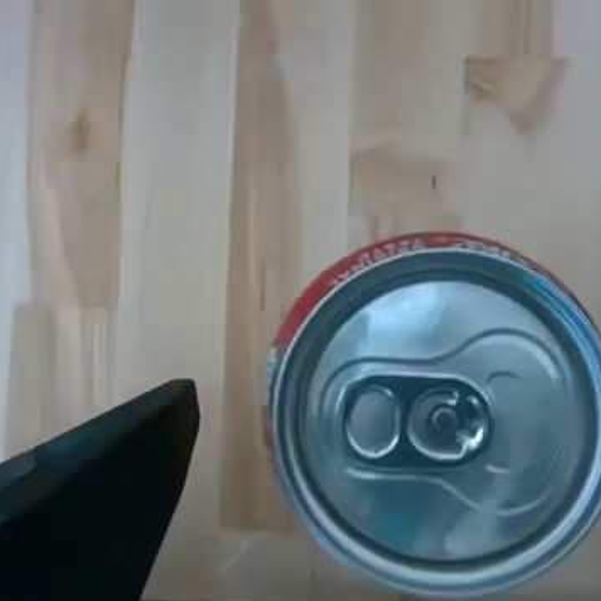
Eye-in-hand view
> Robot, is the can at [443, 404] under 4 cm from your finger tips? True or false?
true
